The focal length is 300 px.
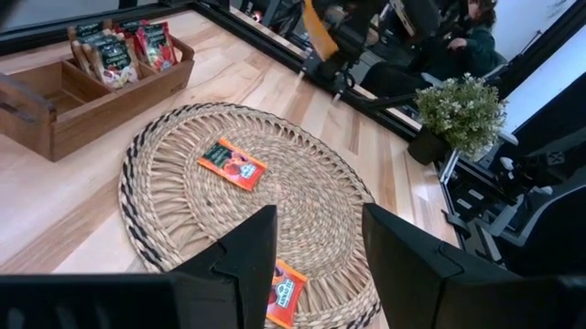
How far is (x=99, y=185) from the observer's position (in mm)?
287

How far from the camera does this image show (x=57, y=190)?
26.4 centimetres

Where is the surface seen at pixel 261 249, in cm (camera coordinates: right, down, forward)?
(-0.9, 2.2, 7.8)

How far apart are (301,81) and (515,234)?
4.792ft

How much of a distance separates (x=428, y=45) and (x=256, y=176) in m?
2.001

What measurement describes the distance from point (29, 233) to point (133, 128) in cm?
16.1

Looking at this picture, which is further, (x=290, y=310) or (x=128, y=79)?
(x=128, y=79)

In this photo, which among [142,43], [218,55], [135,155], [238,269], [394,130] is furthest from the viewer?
[394,130]

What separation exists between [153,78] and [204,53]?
235mm

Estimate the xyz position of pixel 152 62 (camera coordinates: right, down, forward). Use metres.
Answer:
(-0.187, -0.137, 0.386)

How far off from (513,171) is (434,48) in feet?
4.780

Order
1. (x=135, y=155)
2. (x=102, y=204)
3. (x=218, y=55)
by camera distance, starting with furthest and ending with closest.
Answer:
(x=218, y=55) > (x=135, y=155) > (x=102, y=204)

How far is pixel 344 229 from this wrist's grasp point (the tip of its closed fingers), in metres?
0.315

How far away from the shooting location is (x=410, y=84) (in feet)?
6.078

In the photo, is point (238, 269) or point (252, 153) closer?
point (238, 269)

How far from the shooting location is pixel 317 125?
0.589 m

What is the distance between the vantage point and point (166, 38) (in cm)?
40.7

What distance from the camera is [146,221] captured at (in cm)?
28.2

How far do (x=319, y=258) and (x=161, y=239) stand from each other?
0.178m

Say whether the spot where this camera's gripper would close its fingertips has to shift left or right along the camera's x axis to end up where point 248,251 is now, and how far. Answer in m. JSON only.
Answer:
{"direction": "left", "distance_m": 0.021}

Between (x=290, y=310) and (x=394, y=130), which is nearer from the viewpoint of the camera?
(x=290, y=310)

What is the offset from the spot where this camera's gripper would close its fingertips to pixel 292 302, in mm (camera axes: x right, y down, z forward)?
(-12, 115, 183)

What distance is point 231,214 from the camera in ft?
1.110

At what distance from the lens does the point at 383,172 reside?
58.7cm

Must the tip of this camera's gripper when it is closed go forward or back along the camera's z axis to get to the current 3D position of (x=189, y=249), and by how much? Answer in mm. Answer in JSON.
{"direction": "forward", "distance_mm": 177}

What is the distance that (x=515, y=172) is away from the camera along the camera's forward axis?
30.51 inches

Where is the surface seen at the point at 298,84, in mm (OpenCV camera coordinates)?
(7, -189, 680)
